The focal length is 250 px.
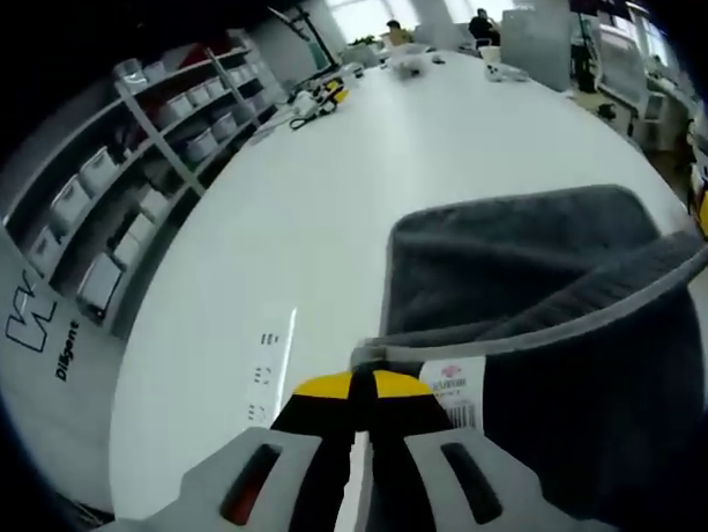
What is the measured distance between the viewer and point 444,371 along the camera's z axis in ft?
0.35

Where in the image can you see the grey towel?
[560,333]

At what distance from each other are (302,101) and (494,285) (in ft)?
2.76

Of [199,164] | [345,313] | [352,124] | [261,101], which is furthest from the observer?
[261,101]

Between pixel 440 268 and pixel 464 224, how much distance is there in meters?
0.06

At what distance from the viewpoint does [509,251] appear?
18.4 cm

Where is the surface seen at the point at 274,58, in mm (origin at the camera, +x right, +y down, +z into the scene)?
(-1702, -4344, 3592)

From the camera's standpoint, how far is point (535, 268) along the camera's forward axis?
16.4 centimetres

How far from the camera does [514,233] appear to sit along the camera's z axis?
0.19 m

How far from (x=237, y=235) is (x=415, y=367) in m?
0.42

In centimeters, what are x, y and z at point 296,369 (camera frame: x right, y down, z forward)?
(-5.6, 9.9, 21.8)

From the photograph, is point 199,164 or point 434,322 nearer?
point 434,322

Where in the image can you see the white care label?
(456, 392)

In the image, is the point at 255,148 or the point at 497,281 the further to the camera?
the point at 255,148

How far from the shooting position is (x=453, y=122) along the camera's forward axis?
37.3 cm

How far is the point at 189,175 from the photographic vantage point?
68.14 inches

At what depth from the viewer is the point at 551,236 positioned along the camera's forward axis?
0.17m

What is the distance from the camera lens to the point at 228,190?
0.66 m

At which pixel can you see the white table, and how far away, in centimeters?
(365, 184), 35.2 centimeters

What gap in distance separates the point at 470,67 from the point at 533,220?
31.53 inches
